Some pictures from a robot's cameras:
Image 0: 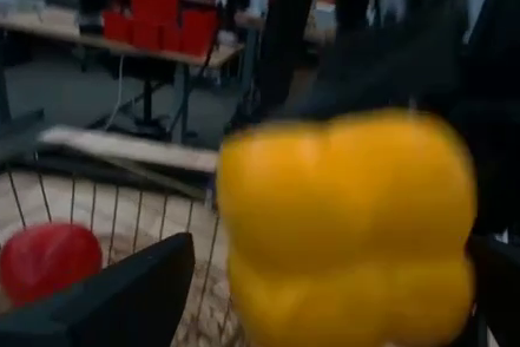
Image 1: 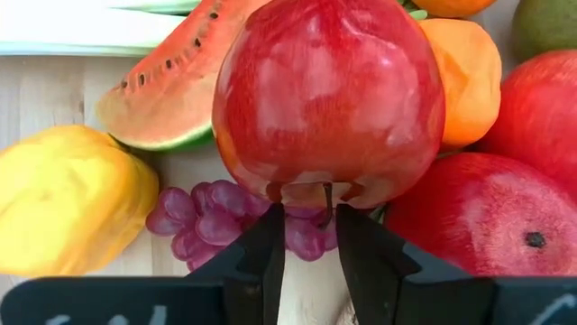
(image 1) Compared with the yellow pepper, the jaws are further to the right in the image.
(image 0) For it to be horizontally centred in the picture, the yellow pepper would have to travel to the left.
